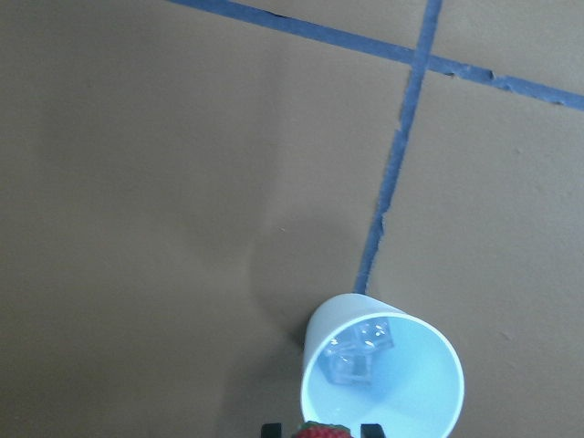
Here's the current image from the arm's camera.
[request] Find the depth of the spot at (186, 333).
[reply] Close to 27.3cm.
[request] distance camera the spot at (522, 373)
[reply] It's 29.0cm away.
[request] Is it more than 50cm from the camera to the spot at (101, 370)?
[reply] No.
